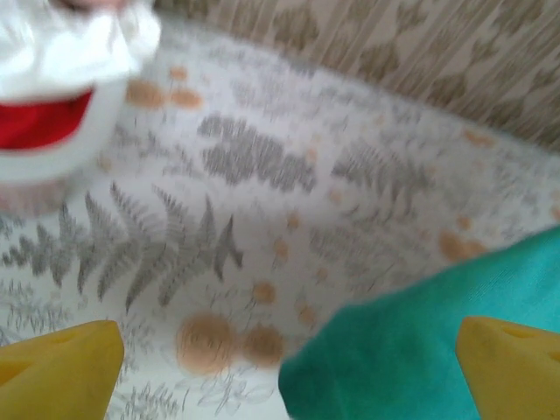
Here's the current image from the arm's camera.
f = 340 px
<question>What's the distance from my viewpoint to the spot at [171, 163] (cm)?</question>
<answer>Somewhere near 29.6 centimeters.</answer>
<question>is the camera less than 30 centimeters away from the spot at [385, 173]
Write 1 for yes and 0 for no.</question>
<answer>0</answer>
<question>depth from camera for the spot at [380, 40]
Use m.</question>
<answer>That's 0.494 meters.</answer>
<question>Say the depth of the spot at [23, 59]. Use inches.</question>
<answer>I'd estimate 6.5 inches.</answer>
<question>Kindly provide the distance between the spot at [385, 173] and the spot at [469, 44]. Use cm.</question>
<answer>I'd say 27.5 centimeters.</answer>
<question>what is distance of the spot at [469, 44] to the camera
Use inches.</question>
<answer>I'd estimate 19.9 inches.</answer>
